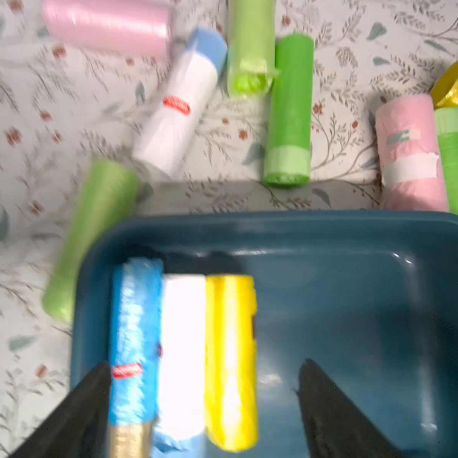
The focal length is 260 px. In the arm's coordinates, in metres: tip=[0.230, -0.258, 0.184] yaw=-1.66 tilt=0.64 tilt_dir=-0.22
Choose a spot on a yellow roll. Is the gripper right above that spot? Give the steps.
Yellow roll: pixel (232, 425)
Spot straight below the gripper: (189, 317)
Offset right in the image ≈ 0.033 m
Offset up in the image ≈ -0.075 m
Image right, in the arm's axes = (cos(yaw), sin(yaw)) = (cos(-1.66), sin(-1.66)) = (-0.089, -0.996)
Image up, in the arm's axes = (-sin(yaw), cos(yaw)) = (0.996, -0.089)
Move = offset right × image right + offset up × image up = 0.033 × (-0.089, -0.996) + (-0.075) × (0.996, -0.089) = (-0.078, -0.026) m
Target = tip + move = (0.230, -0.258) + (-0.078, -0.026) = (0.152, -0.284) m
Distance to move = √((-0.078)² + (-0.026)²) = 0.082 m
Lined up (within 0.02 m)? 0.082 ≥ 0.02, so no
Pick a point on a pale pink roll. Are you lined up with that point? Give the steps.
Pale pink roll: pixel (413, 178)
Spot straight below the gripper: (189, 317)
Offset right in the image ≈ 0.217 m
Offset up in the image ≈ 0.119 m
Image right, in the arm's axes = (cos(yaw), sin(yaw)) = (cos(-1.66), sin(-1.66)) = (-0.089, -0.996)
Image up, in the arm's axes = (-sin(yaw), cos(yaw)) = (0.996, -0.089)
Move = offset right × image right + offset up × image up = 0.217 × (-0.089, -0.996) + 0.119 × (0.996, -0.089) = (0.099, -0.227) m
Target = tip + move = (0.230, -0.258) + (0.099, -0.227) = (0.329, -0.485) m
Distance to move = √(0.099² + (-0.227)²) = 0.248 m
Lined up (within 0.02 m)? 0.248 ≥ 0.02, so no
